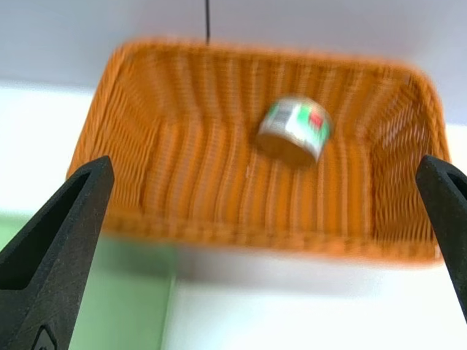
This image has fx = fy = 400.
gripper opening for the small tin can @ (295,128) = 0.059 metres.
